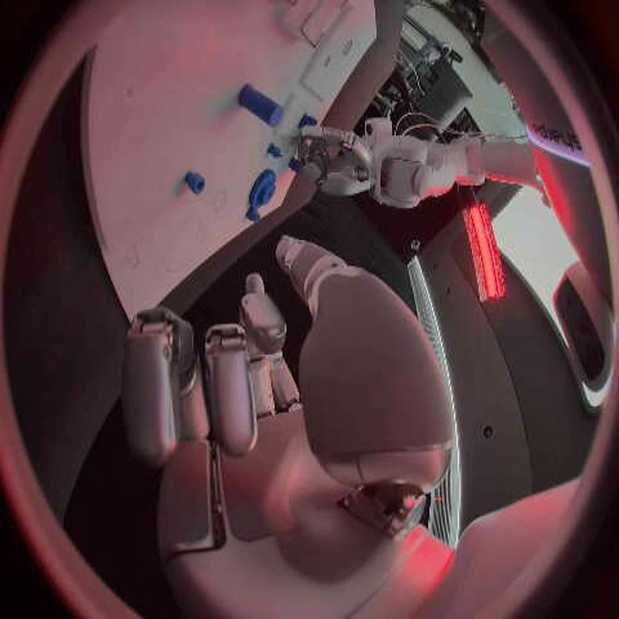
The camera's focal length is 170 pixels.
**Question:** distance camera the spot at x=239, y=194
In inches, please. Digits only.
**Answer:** 8.7

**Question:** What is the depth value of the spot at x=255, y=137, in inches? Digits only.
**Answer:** 6.4

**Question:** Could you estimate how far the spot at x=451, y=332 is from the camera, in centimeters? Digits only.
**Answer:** 132.0

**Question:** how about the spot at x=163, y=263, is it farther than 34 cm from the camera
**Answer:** No

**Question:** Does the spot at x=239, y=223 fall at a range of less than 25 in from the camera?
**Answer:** Yes

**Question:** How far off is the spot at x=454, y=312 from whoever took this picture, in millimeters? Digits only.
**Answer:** 1376

